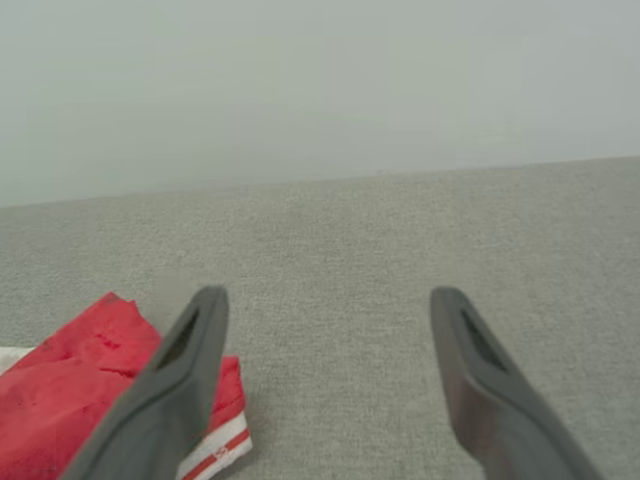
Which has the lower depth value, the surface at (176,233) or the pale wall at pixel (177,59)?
the surface at (176,233)
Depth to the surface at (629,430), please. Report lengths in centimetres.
approximately 20.9 centimeters
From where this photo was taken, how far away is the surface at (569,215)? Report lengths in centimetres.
approximately 34.8 centimeters
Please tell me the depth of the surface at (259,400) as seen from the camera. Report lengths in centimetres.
approximately 24.0 centimeters
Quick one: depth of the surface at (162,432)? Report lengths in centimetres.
approximately 7.6 centimeters
